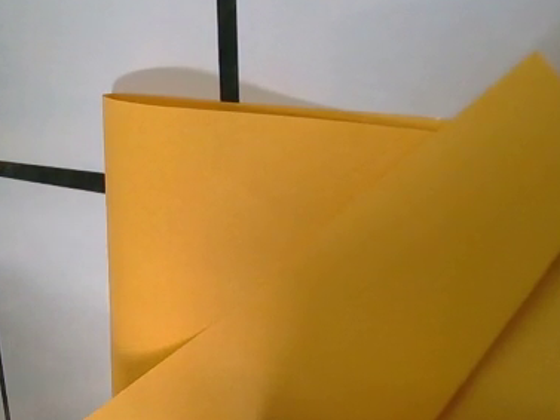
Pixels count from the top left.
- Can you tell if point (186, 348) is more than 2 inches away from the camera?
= yes
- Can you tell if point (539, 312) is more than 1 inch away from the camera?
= yes
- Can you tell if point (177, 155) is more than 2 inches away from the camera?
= yes
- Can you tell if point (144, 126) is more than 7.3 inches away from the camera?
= no
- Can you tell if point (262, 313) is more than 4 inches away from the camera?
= no
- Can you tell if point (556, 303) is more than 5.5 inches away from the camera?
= no
